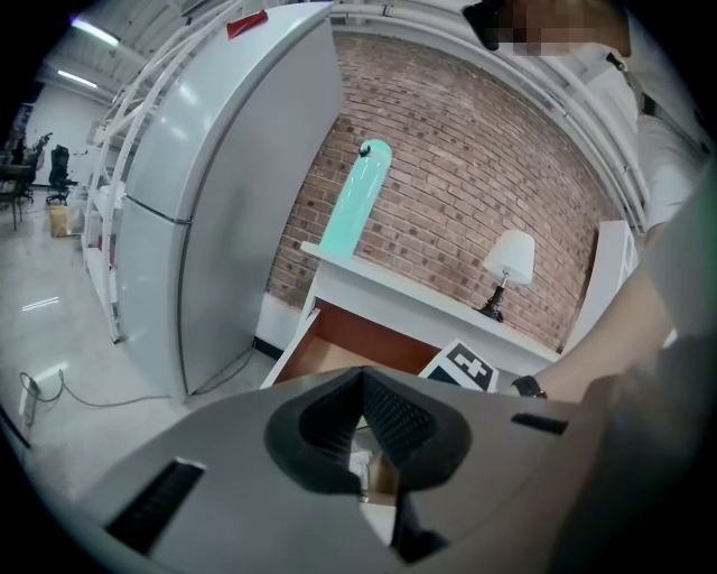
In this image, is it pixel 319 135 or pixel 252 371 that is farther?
pixel 252 371

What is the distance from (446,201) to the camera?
0.76 m

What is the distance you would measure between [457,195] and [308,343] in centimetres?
94.7

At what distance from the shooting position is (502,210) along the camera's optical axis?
73.7 cm

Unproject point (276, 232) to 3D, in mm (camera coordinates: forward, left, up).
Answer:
(707, 386, 249)

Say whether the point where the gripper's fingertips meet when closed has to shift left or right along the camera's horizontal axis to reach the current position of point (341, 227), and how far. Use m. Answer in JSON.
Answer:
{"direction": "left", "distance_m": 0.042}

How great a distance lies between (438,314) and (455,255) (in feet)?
2.13

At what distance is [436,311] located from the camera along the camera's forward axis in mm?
289

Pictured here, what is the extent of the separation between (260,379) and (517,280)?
4.219ft

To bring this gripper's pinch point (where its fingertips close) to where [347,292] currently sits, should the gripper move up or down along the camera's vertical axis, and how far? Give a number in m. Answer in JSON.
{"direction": "up", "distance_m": 0.044}

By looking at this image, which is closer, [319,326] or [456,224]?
[319,326]

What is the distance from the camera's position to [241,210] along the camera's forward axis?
0.45 meters

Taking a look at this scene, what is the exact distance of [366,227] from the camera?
803mm

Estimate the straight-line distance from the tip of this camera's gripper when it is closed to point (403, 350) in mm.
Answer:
286

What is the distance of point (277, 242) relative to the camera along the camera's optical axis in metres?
0.75

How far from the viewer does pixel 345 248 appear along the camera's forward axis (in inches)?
11.54

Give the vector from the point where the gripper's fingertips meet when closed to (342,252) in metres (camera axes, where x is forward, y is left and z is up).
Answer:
(0.183, 0.040, 0.114)

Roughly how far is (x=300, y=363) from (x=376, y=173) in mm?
398

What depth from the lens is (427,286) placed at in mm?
832

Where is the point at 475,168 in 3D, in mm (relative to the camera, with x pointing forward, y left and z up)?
(710, -630, 650)

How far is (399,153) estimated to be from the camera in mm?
729

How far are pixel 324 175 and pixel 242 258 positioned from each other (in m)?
0.57

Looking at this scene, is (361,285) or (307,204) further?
(307,204)

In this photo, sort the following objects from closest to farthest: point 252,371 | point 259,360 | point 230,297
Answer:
point 230,297, point 252,371, point 259,360

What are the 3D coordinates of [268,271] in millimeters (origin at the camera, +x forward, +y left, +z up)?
(784, 463, 76)

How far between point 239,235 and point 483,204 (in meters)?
1.14

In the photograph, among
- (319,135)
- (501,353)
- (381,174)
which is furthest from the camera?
(319,135)
